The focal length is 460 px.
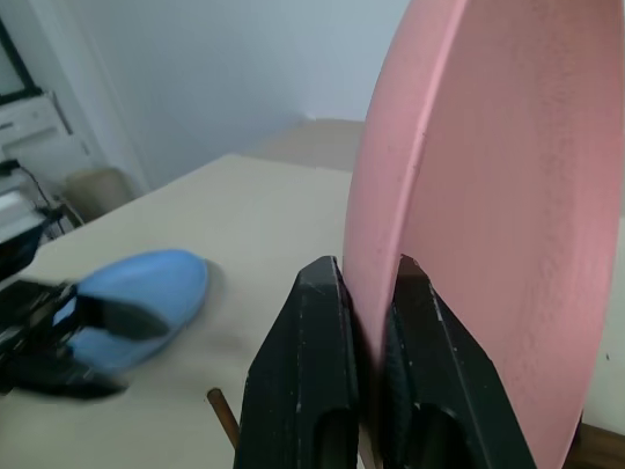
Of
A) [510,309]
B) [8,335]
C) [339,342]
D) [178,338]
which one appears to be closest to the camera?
[339,342]

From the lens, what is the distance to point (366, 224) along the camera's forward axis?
7.2 cm

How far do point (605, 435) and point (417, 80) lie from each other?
0.245 metres

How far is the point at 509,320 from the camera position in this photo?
175mm

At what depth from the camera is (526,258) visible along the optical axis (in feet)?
0.593

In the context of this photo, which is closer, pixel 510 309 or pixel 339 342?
pixel 339 342

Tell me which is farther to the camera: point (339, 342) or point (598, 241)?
point (598, 241)

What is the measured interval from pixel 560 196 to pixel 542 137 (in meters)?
0.030

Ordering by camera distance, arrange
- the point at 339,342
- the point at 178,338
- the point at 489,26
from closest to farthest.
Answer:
the point at 339,342 < the point at 489,26 < the point at 178,338

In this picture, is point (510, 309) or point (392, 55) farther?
point (510, 309)

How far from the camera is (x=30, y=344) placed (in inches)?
11.44

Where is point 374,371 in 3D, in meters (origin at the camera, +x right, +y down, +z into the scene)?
(0.009, 0.020, 0.068)

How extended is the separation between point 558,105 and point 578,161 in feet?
0.097

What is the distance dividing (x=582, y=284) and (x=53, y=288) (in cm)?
31.9

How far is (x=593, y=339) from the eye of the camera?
192 millimetres

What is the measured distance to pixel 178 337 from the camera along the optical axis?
420 millimetres

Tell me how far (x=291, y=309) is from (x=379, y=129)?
0.032m

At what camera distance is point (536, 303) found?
0.612 feet

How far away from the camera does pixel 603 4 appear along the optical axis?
153 millimetres

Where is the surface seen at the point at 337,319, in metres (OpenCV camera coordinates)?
(0.004, 0.012, 0.066)

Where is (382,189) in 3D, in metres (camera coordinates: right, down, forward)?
(0.011, -0.007, 0.069)

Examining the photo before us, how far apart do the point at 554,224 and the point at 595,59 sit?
64 mm

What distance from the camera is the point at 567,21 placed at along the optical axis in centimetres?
15.3
